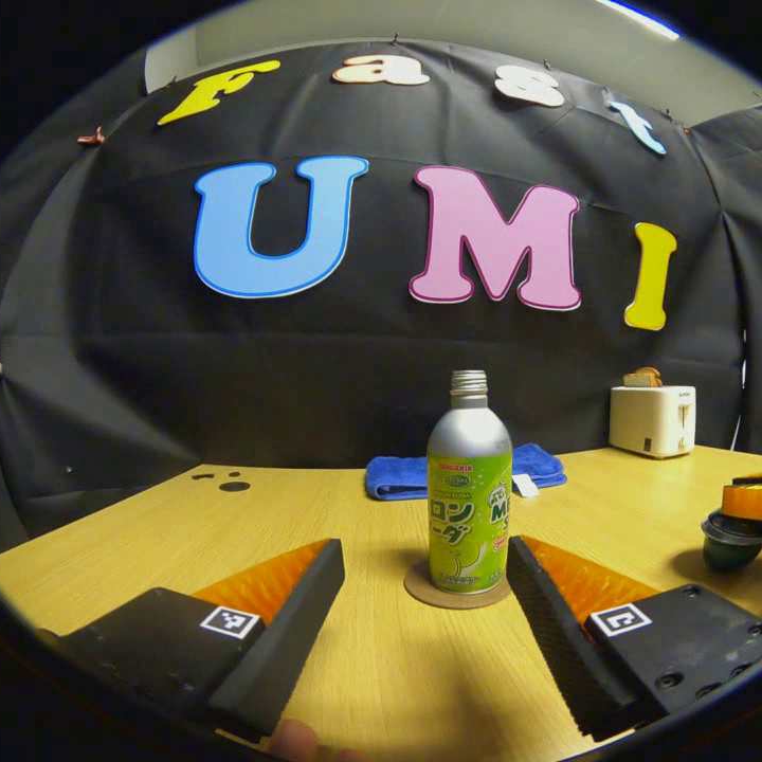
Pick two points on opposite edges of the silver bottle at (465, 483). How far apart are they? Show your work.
Physical size ≈ 5.9 cm
Edge pixels: (428, 483), (510, 483)
Size in the image = 510 - 428 = 82 px
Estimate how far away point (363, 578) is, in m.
0.263
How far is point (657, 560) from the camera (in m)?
0.241
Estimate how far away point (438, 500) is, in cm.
23.4
